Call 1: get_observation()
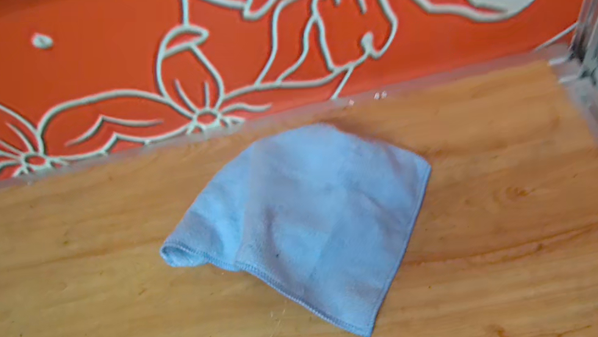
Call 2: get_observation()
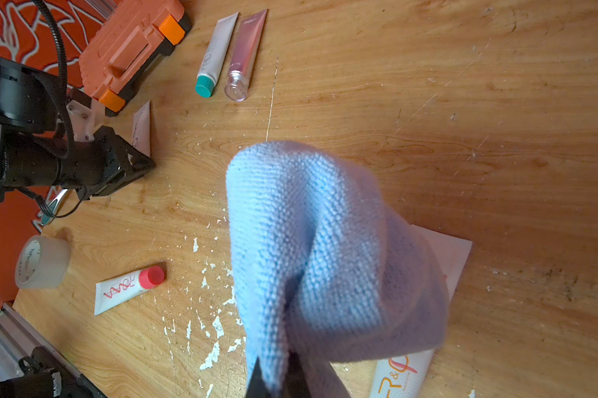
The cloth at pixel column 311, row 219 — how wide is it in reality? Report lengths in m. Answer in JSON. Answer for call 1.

{"result_m": 0.206}

